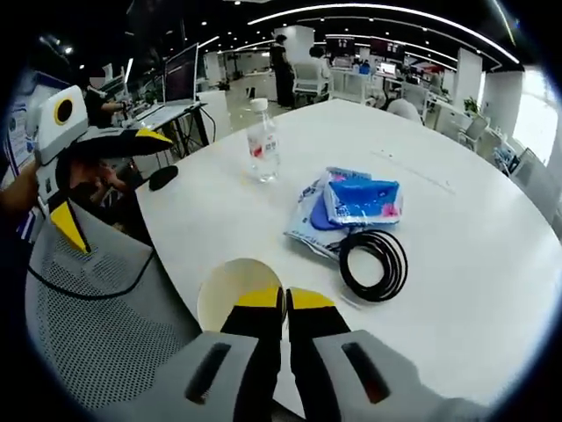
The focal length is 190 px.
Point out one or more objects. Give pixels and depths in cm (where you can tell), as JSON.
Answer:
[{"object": "cable coil", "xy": [372, 264]}, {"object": "tissue pack", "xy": [361, 201], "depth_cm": 30.2}, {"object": "paper cup", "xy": [230, 294], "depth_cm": 13.2}, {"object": "grey mesh chair", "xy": [97, 316]}, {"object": "plastic packet", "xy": [309, 231], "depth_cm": 29.3}, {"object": "water bottle", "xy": [262, 140]}]

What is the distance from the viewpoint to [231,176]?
434 mm

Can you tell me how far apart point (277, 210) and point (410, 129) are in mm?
776

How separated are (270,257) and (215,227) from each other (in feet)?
0.395

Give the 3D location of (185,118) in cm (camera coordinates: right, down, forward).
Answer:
(-102.6, -92.5, 156.1)

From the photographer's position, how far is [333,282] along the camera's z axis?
0.779 feet

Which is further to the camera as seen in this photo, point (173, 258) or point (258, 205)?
point (258, 205)

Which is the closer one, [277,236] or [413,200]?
[277,236]

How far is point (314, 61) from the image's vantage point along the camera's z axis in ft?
6.875

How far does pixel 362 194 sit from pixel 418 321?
229mm

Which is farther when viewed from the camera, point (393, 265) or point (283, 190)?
point (283, 190)

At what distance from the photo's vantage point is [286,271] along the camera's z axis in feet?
0.840

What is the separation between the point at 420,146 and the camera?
21.26 inches

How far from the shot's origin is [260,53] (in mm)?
3890

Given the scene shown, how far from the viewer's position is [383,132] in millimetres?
613

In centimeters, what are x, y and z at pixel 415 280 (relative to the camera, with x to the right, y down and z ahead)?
(20.3, 11.2, 21.9)

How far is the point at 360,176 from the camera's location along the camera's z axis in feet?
1.190

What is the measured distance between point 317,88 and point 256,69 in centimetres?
319.3
